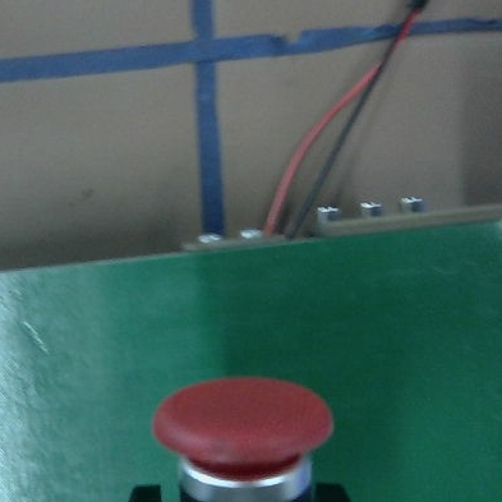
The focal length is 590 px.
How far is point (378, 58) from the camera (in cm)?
27.1
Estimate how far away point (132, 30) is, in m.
0.28
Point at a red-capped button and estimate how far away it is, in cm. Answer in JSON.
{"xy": [244, 428], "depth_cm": 15.0}
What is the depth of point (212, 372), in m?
0.21
